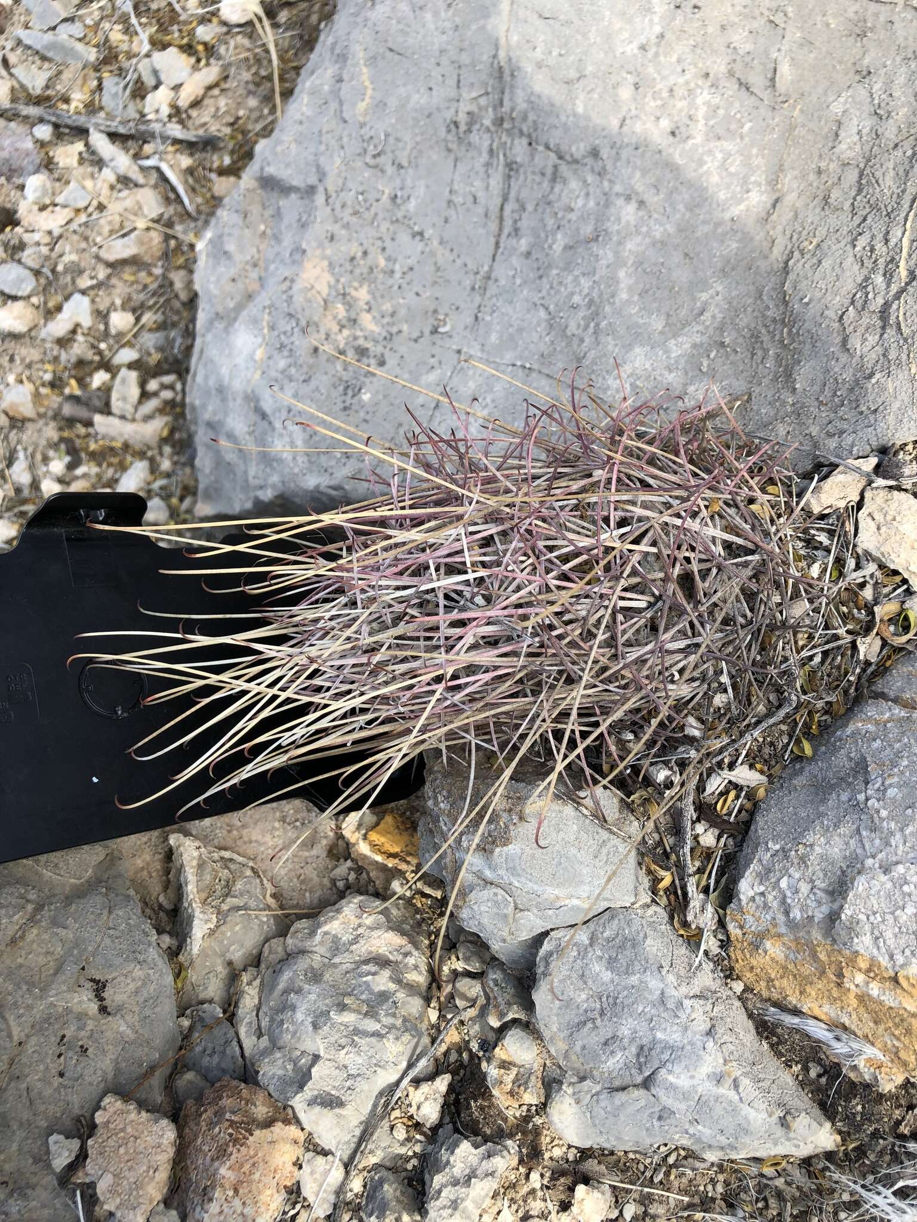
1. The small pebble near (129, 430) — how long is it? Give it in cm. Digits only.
2.7
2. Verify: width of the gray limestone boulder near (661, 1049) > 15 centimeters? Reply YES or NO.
NO
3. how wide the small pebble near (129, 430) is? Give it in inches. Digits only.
0.4
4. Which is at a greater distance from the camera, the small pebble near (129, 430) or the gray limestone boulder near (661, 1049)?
small pebble
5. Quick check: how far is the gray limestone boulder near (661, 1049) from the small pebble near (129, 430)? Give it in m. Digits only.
0.314
